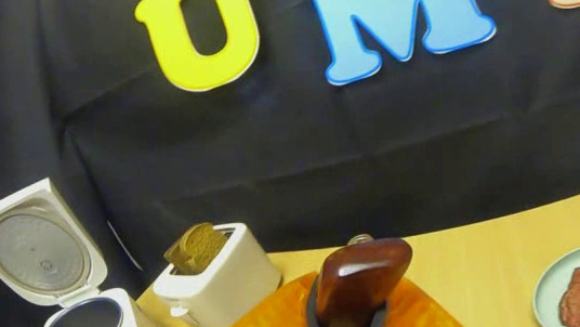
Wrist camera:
Would you say the surface at 326,5 or the surface at 439,290 is farther from the camera? Use a full sentence. -> Depth comparison of the surface at 326,5 and the surface at 439,290: the farther is the surface at 326,5.
how far past the surface at 395,41 is the surface at 258,134, depth-wise
Answer in centimeters. A rough figure will do. Use a full sentence. -> The camera's distance to the surface at 258,134 is greater than its distance to the surface at 395,41 by 17cm.
Depth of the surface at 131,140 from the viewer in centimeters? A rough figure will do. Use a full sentence. -> Looking through the camera, the surface at 131,140 is about 86cm away.
is the surface at 471,133 further away than 100cm from cam
True or false? -> false
Estimate the distance between the camera and the surface at 261,216. Answer in centimeters. A rough figure will do. Use a full sentence. -> From the lens, the surface at 261,216 is about 86cm away.
